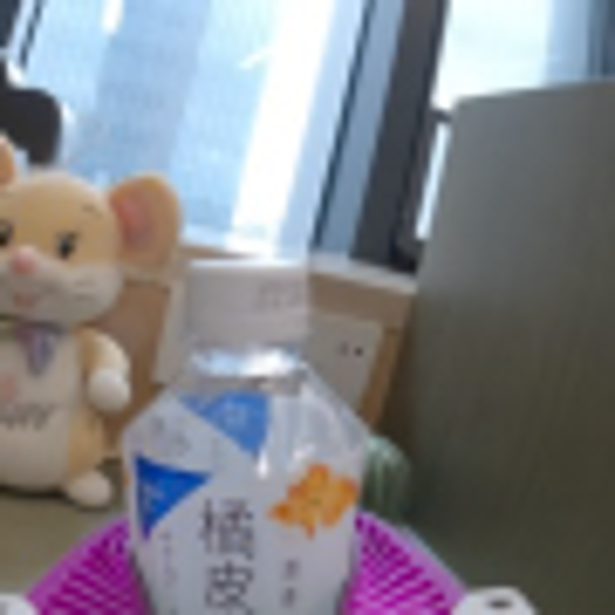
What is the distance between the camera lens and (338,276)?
56.0 cm

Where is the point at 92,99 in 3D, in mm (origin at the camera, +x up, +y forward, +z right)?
(388, 1014, -394)

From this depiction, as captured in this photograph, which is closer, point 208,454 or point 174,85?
point 208,454

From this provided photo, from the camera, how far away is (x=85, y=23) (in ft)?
3.183

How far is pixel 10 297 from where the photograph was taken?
369 mm

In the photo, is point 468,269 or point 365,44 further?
point 365,44

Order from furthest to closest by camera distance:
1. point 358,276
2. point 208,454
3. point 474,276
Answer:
point 358,276 → point 474,276 → point 208,454

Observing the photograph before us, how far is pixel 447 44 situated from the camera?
118.9 cm

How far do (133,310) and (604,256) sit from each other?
372mm

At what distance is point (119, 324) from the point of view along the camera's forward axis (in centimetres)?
49.0

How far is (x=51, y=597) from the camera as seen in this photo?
0.098 m

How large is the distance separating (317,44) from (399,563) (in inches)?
48.15

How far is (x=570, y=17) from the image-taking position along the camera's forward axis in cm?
134.5

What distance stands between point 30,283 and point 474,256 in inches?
14.05

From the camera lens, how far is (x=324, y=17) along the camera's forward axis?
3.846 feet

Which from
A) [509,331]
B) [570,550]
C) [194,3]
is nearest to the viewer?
[570,550]

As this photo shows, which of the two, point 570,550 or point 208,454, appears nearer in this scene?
point 208,454

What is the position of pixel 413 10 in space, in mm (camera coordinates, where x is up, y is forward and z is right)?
(588, 1083, 227)

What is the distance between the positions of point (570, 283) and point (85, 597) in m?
0.380

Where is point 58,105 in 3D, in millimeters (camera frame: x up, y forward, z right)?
(183, 488, -224)

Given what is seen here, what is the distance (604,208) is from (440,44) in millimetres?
893

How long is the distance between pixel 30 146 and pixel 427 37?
88.9 cm

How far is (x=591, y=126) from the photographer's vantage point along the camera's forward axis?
38.5 centimetres
